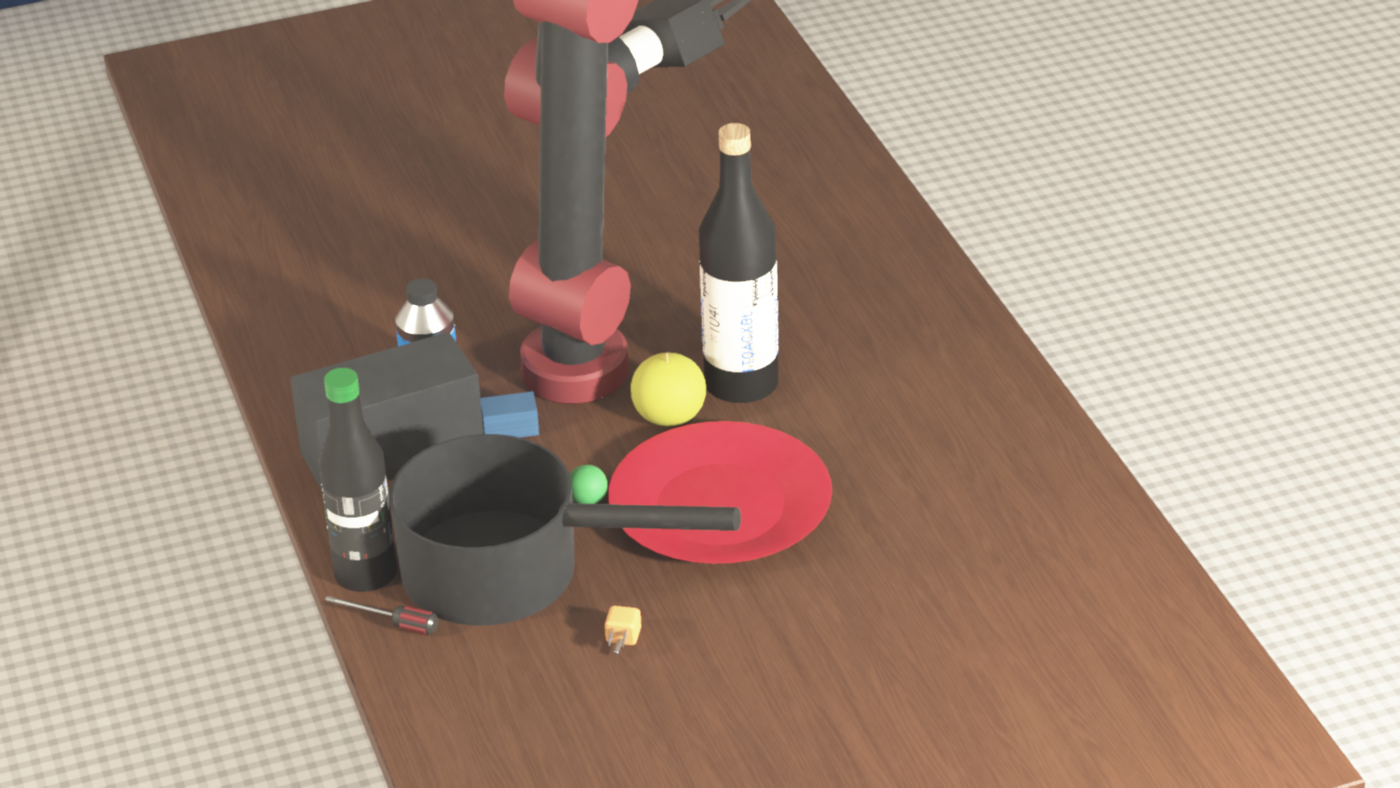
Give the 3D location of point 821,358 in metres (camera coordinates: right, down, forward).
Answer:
(0.125, -0.037, 3.179)

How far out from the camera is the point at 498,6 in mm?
3765

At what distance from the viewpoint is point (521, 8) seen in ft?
9.63

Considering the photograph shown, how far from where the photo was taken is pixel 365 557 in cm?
288.6

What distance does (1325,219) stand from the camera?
4751 mm

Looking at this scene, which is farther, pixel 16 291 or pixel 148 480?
pixel 16 291

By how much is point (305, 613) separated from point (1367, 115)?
1.97m

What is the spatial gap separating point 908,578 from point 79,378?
197.3cm

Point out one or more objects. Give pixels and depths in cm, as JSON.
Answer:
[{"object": "block", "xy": [510, 415], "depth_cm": 307.2}, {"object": "pot", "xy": [499, 510], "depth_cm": 299.3}]

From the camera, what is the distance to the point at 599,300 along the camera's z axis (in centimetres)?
307.4

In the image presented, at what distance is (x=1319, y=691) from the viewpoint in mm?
3919

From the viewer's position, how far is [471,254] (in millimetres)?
3347

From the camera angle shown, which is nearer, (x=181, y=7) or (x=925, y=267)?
(x=925, y=267)

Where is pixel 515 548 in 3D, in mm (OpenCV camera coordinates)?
(-168, 141, 2818)

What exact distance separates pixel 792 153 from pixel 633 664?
86.0 centimetres

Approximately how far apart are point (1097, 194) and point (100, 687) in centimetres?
176.5

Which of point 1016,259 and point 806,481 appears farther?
point 1016,259

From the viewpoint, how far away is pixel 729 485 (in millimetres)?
3014
